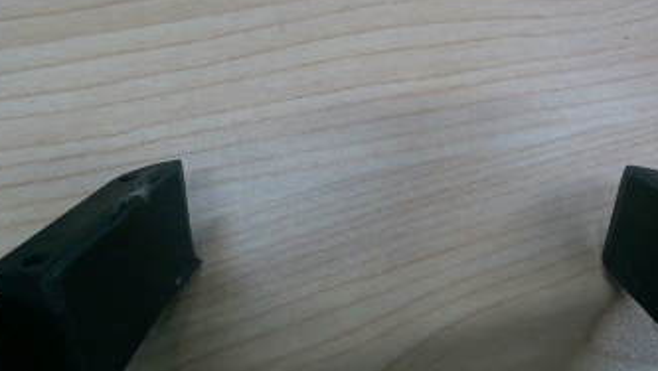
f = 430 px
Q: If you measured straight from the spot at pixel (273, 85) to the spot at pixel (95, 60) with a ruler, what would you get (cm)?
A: 5.3 centimeters
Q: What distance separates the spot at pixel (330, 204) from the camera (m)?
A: 0.107 meters
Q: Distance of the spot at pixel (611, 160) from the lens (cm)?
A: 10.7 centimeters
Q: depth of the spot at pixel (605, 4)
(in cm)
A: 12.3 centimeters
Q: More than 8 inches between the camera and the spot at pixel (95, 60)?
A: nope
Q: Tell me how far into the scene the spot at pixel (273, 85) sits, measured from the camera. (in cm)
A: 11.9 centimeters
